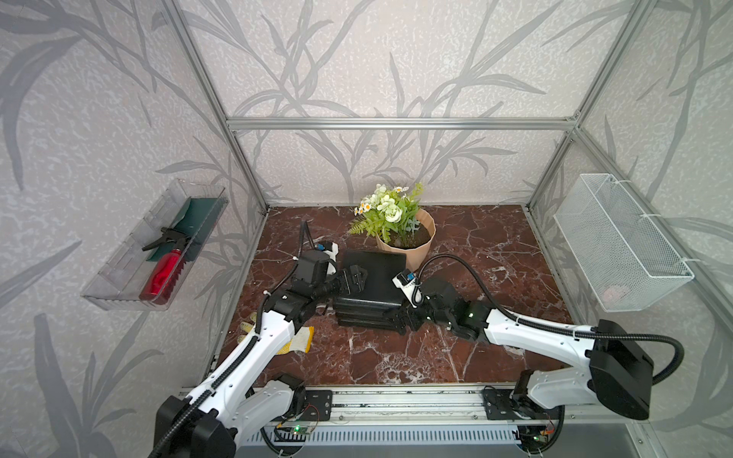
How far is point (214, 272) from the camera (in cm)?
93.5
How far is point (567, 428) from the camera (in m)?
0.714
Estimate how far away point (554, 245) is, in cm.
113.0
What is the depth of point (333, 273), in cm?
65.6
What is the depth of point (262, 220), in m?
1.238
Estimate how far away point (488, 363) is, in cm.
82.3
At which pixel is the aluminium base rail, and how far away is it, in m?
(347, 421), 0.730 m
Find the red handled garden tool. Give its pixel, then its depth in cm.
(159, 286), 56.5 cm
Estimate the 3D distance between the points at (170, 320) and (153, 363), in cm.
10.4
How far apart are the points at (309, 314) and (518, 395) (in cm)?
51.9
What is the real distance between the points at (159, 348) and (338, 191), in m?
0.781
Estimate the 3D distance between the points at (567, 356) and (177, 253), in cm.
80.6
